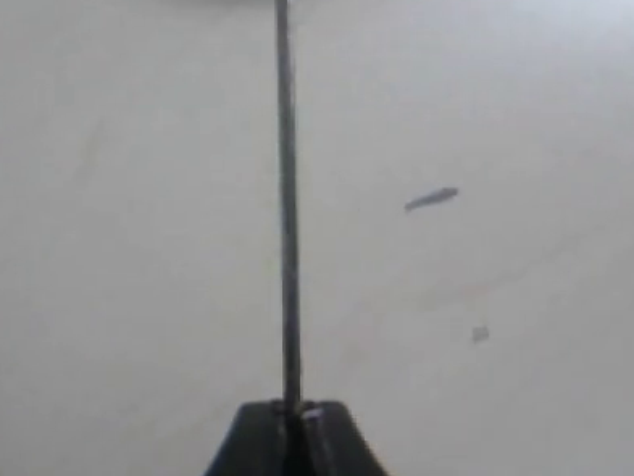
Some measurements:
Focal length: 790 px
From the lens, the spot at (265, 78) is about 0.15 m away.
The spot at (625, 434) is at a depth of 0.20 m.
Measured from the camera, the spot at (484, 18) is 0.18 m away.
